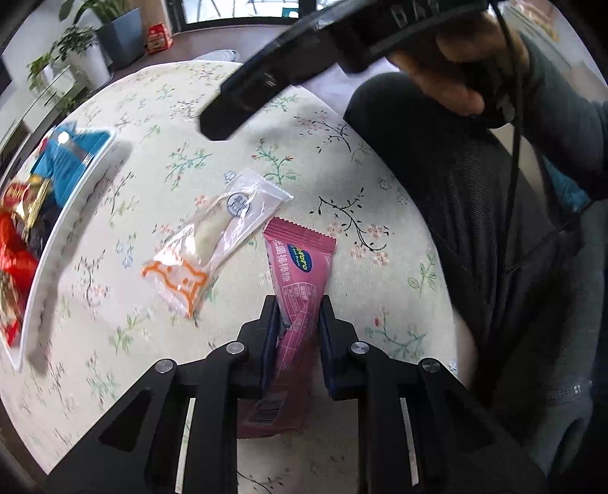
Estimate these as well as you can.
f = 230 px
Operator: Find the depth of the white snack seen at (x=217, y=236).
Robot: Estimated at 143 mm.
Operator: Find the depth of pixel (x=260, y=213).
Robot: Estimated at 148 mm.
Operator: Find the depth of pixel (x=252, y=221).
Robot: Estimated at 147 mm.
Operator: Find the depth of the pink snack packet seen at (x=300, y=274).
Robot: Estimated at 110 mm.
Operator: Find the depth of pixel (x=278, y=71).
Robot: Estimated at 77 mm.
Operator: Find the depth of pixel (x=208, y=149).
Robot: Estimated at 168 mm.
